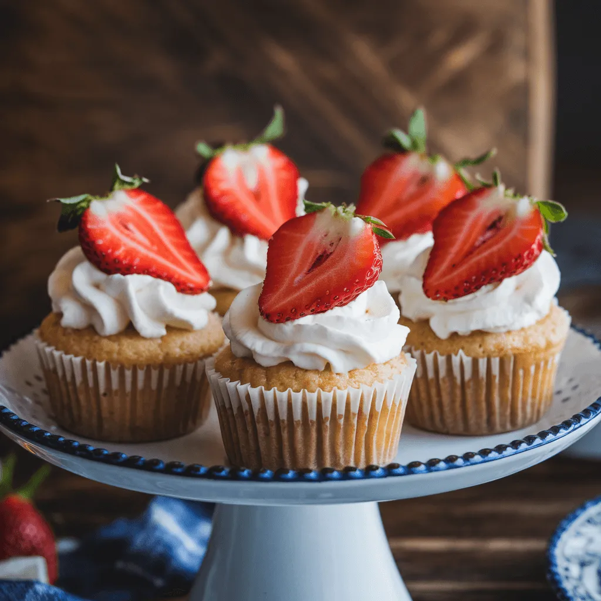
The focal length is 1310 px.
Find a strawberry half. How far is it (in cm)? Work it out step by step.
Pixel: (134, 235)
Endpoints: (53, 198), (209, 280)
Span in pixels = √((209 - 53)² + (280 - 198)²) = 176 px
Physical span ≈ 6.4 cm
Depth = focal length × physical span / span in pixels = 1310 × 6.4 / 176 = 47.6 cm
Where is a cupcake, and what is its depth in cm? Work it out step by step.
Pixel: (127, 322)
Endpoints: (115, 166), (132, 440)
Span in pixels = √((132 - 115)² + (440 - 166)²) = 275 px
Physical span ≈ 9.9 cm
Depth = focal length × physical span / span in pixels = 1310 × 9.9 / 275 = 47.2 cm
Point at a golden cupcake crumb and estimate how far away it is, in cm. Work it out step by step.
Pixel: (303, 377)
Endpoints: (215, 368), (399, 373)
Span in pixels = √((399 - 215)² + (373 - 368)²) = 184 px
Physical span ≈ 6.0 cm
Depth = focal length × physical span / span in pixels = 1310 × 6.0 / 184 = 42.7 cm
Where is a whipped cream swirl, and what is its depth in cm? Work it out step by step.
Pixel: (319, 332)
Endpoints: (225, 334), (407, 332)
Span in pixels = √((407 - 225)² + (334 - 332)²) = 182 px
Physical span ≈ 6.0 cm
Depth = focal length × physical span / span in pixels = 1310 × 6.0 / 182 = 43.2 cm
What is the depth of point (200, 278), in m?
0.483
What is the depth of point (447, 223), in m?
0.471
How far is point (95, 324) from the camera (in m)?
0.471
